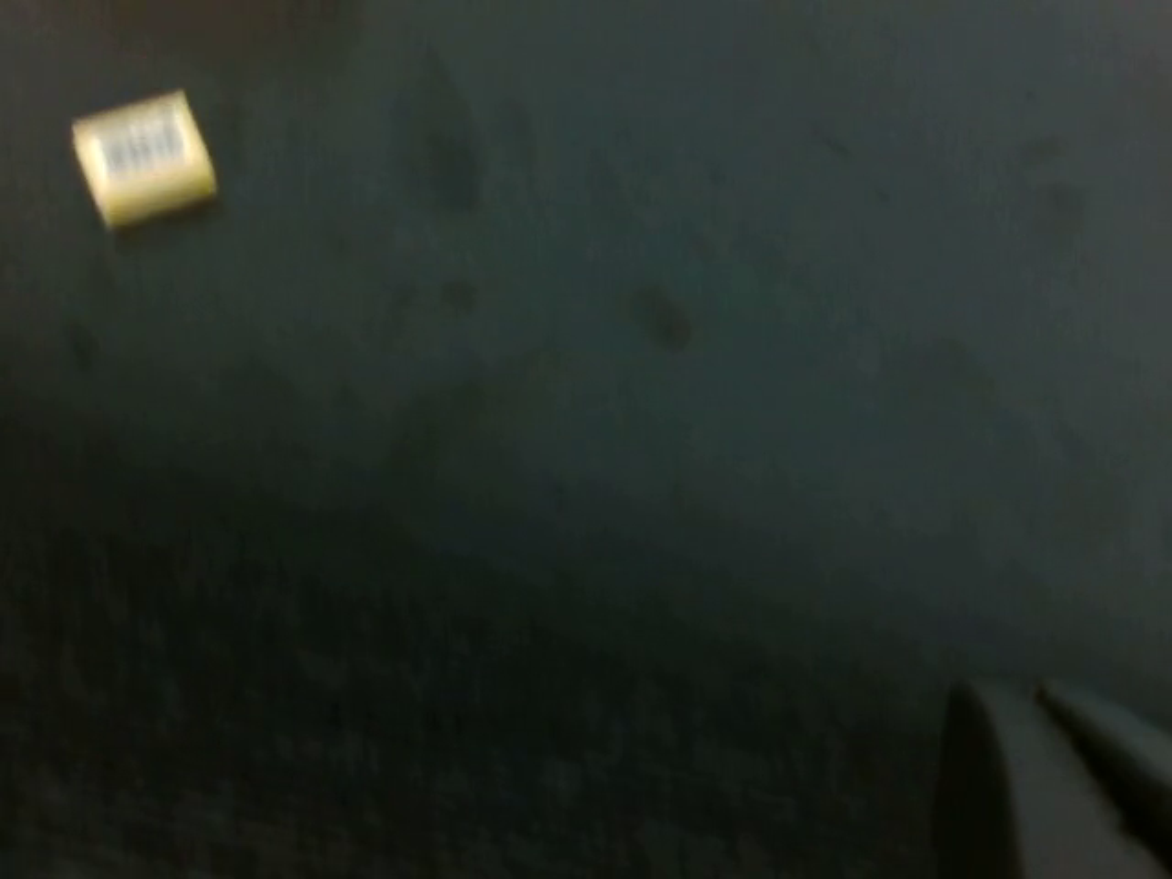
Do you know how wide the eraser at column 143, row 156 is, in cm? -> 4 centimeters.
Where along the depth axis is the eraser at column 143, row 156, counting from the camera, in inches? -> 14 inches.
